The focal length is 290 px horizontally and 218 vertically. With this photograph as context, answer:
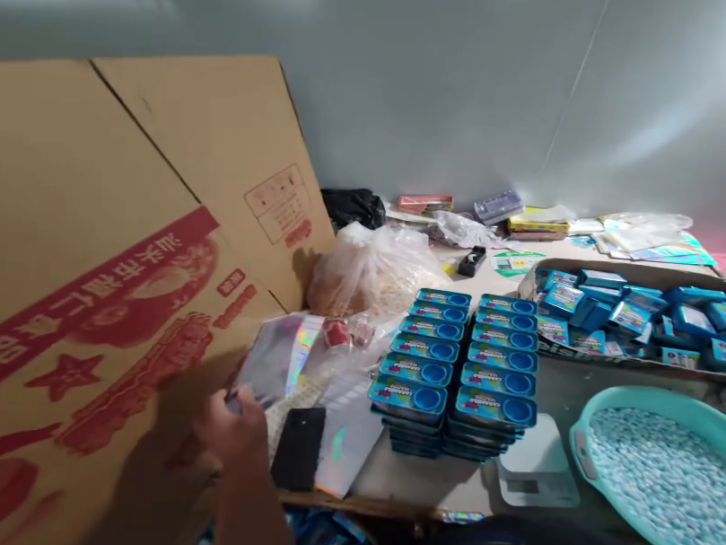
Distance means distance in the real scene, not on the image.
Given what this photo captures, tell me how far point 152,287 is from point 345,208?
0.758 meters

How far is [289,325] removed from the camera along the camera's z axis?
0.594m

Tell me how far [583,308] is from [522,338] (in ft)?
1.450

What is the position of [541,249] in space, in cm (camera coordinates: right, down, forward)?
(68.6, -12.1, 99.2)

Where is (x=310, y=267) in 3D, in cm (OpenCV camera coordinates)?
(-14.6, -2.0, 88.9)

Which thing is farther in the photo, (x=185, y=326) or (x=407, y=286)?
(x=407, y=286)

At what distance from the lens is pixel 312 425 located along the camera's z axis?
24.73 inches

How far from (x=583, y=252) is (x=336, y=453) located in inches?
43.34

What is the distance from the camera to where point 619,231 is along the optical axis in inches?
37.58

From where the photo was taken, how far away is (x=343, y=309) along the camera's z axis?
83.6 centimetres

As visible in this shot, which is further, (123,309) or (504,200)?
(504,200)

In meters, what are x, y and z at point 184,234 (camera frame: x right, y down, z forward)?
(-0.262, -0.075, 0.499)

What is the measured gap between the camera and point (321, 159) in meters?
1.244

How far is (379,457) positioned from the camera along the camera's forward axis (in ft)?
1.827

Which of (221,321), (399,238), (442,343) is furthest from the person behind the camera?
(399,238)

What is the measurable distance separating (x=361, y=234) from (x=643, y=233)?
3.686ft

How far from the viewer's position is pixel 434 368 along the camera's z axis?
0.318 m

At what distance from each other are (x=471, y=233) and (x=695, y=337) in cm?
72.0

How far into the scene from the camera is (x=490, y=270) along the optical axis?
0.936 m

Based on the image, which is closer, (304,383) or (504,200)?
(304,383)

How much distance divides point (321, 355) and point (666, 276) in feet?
3.203

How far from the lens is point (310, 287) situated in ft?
2.938

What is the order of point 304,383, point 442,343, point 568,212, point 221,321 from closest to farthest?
point 442,343 < point 221,321 < point 304,383 < point 568,212
